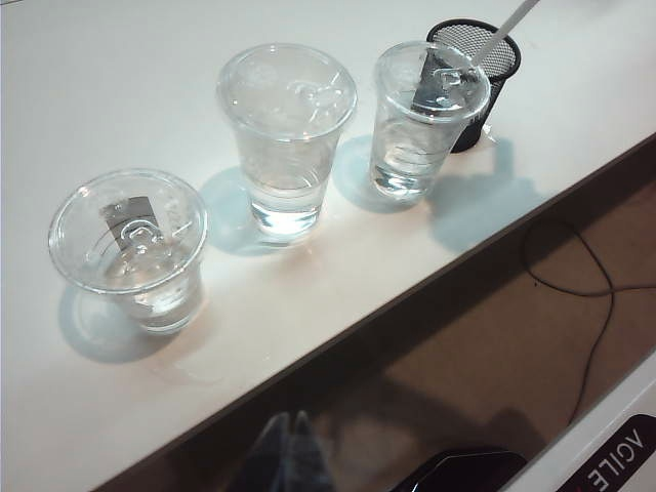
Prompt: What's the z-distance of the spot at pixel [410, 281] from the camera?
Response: Estimated at 423 mm.

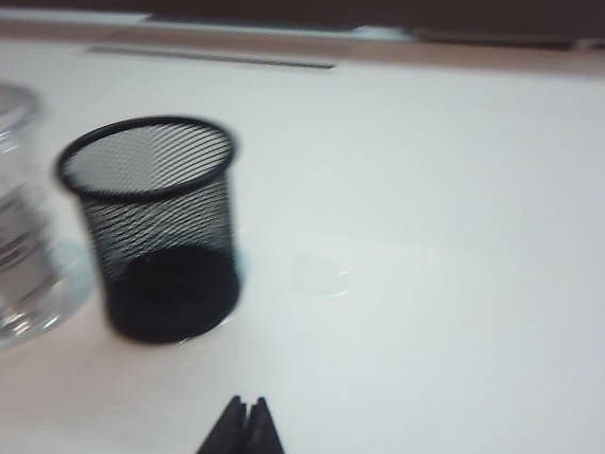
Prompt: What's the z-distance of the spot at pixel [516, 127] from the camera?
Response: Estimated at 494 mm.

